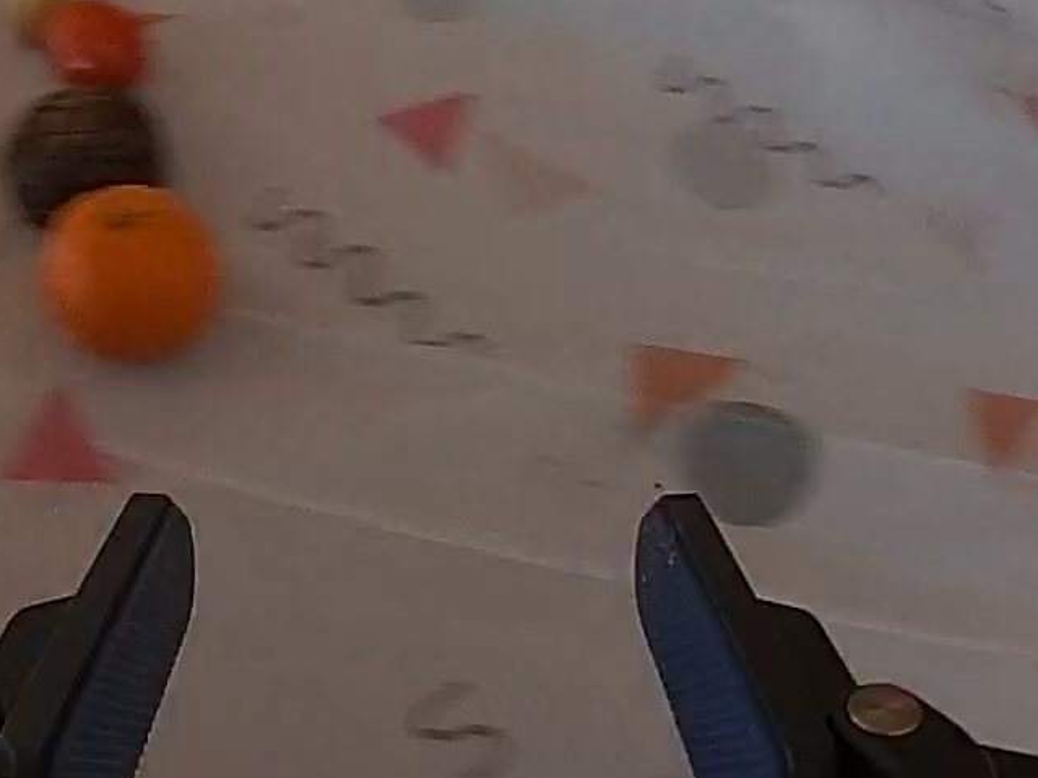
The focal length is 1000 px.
Would moving the large orange mandarin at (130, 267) left or right bring it to the horizontal centre of the image?
Right
Quick one: the large orange mandarin narrower than 0.061 metres? Yes or no?
Yes
